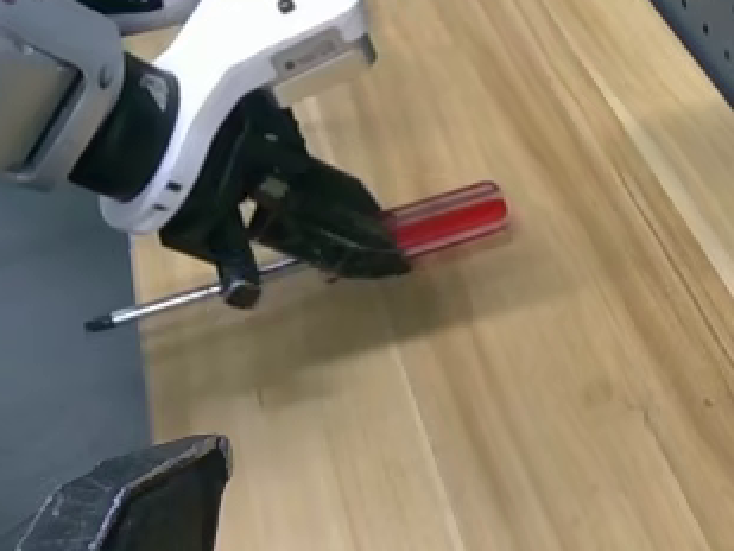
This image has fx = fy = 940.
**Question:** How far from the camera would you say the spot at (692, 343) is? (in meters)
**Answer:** It's about 0.357 meters away.

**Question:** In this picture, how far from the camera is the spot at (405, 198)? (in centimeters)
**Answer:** Depth: 42.9 centimeters.

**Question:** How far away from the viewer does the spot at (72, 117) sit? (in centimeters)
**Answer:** About 31.8 centimeters.

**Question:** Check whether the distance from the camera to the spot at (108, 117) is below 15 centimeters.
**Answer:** no

